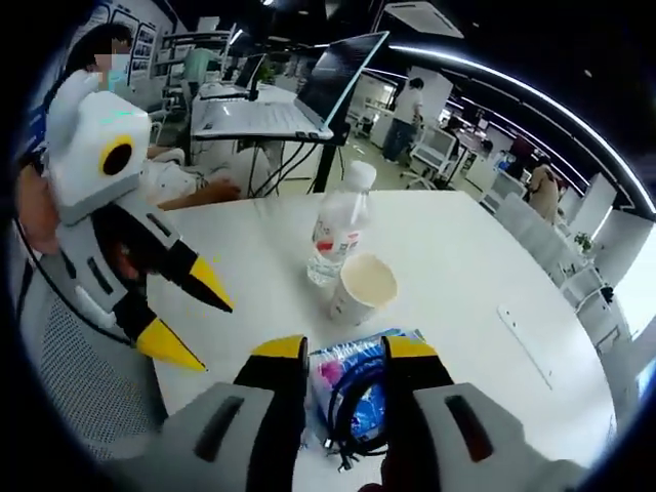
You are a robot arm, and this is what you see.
[request] Stretching a string straight from the camera to each, which of the bottle @ (344, 212) or the laptop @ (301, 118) needs less string?
[reply] the bottle
[request] Which of the bottle @ (344, 212) or the laptop would a ball rolled straight from the camera at constant speed hit first, if aimed at each in turn?
[reply] the bottle
